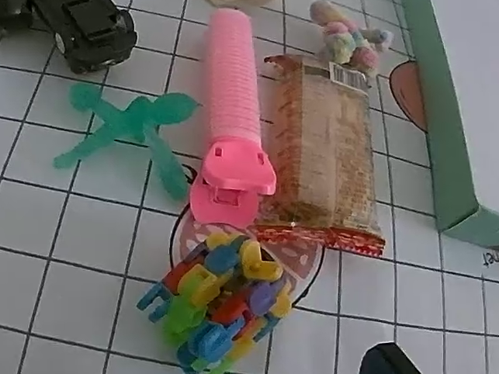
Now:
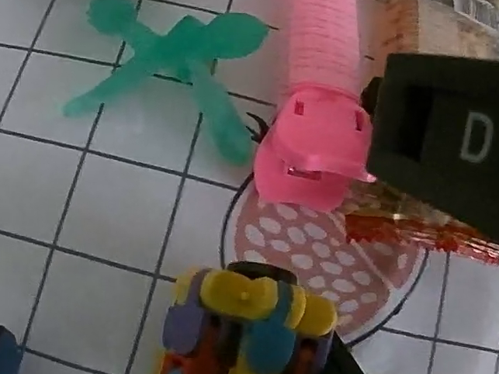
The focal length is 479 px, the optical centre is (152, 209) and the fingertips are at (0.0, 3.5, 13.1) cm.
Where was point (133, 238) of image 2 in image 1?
[107, 251]
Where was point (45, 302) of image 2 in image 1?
[45, 298]
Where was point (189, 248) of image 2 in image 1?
[148, 257]
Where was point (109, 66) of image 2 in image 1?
[82, 134]
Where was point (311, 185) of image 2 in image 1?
[231, 209]
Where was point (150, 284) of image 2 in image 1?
[122, 282]
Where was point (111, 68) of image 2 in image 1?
[84, 135]
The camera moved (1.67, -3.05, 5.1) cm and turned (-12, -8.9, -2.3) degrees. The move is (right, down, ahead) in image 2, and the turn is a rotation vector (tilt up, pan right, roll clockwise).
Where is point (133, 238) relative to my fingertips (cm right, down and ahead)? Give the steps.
In image 1: (107, 251)
Lens distortion: small
With the camera's turn undone = (107, 251) rotated by (12, 8.9, 2.3) degrees = (182, 150)
Parallax in y = 150 - 238 = -88 px
Pixels from centre = 150 - 209 = -59 px
Depth = (focal length * move down - pixels from centre * move ahead) / parallax = (479 * (-3.05) - (-59) * 5.1) / (-88) = (-1460.95 - (-300.9)) / (-88) = -1160.05 / (-88) = 13.2 cm
Right of the camera = (x - centre x) * depth / focal length = (133 - 152) * 13.2 / 479 = -0.5 cm
Down from the camera = (y - centre y) * depth / focal length = (238 - 209) * 13.2 / 479 = 0.8 cm
Offset = (right, down, depth) - fingertips = (-0.5, 0.8, 13.2) - (0.0, 3.5, 13.1) = (-0.5, -2.7, 0.1) cm
Between the fingers? no
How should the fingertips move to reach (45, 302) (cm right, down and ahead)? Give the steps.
In image 1: (45, 298)
Lens distortion: small
With the camera's turn undone = (45, 298) rotated by (12, 8.9, 2.3) degrees = (121, 193)
Parallax in y = 193 - 302 = -109 px
Pixels from centre = 193 - 209 = -16 px
Depth = (focal length * move down - pixels from centre * move ahead) / parallax = (479 * (-3.05) - (-16) * 5.1) / (-109) = (-1460.95 - (-81.6)) / (-109) = -1379.35 / (-109) = 12.7 cm
Right of the camera = (x - centre x) * depth / focal length = (45 - 152) * 12.7 / 479 = -2.8 cm
Down from the camera = (y - centre y) * depth / focal length = (302 - 209) * 12.7 / 479 = 2.5 cm
Offset = (right, down, depth) - fingertips = (-2.8, 2.5, 12.7) - (0.0, 3.5, 13.1) = (-2.8, -1.0, -0.4) cm
Between the fingers? maybe
